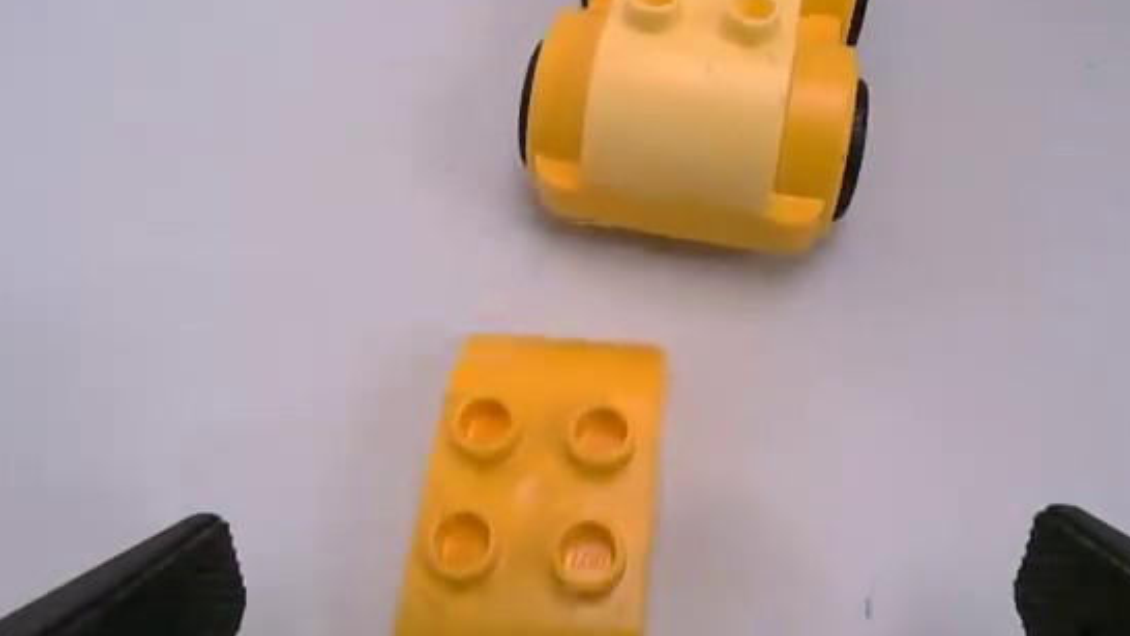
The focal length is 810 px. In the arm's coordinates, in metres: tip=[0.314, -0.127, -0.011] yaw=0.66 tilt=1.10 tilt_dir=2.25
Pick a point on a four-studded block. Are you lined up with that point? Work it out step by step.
Four-studded block: pixel (532, 554)
Going straight down, the gripper lands at: (634, 571)
Error right in the picture ≈ -0.013 m
Error up in the picture ≈ 0.003 m
Picture right, in the arm's axes = (cos(yaw), sin(yaw)) = (cos(0.66), sin(0.66)) = (0.790, 0.613)
Picture up, in the arm's axes = (-sin(yaw), cos(yaw)) = (-0.613, 0.790)
Move = error right × picture right + error up × picture up = -0.013 × (0.790, 0.613) + 0.003 × (-0.613, 0.790) = (-0.012, -0.006) m
New position = tip + move = (0.314, -0.127) + (-0.012, -0.006) = (0.302, -0.133) m
Distance to move = √((-0.012)² + (-0.006)²) = 0.013 m
Lined up (within 0.02 m)? 0.013 < 0.02, so yes
